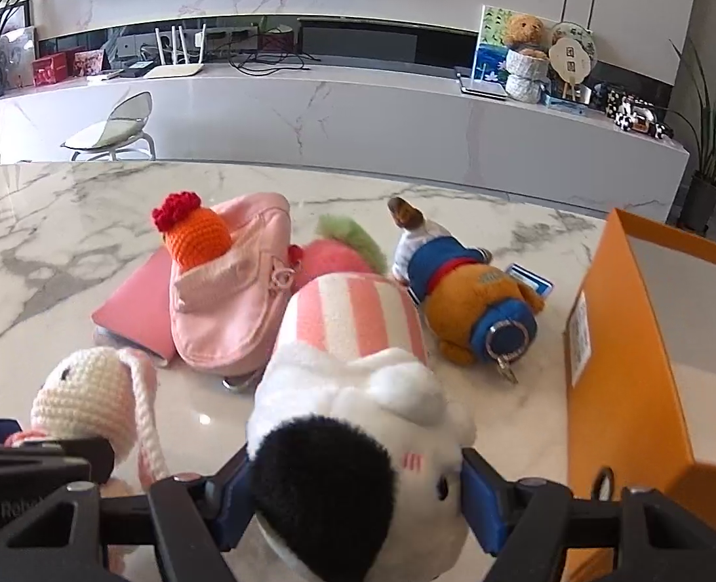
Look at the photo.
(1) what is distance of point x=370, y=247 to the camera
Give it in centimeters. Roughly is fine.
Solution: 33 centimeters.
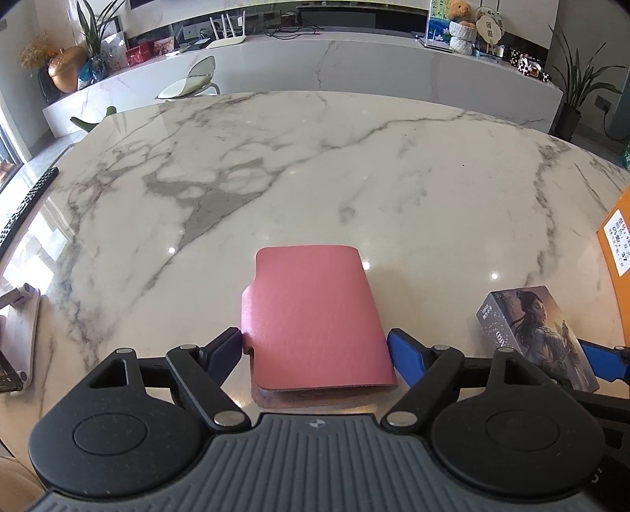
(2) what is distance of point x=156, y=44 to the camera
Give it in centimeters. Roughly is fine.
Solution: 121 centimeters.
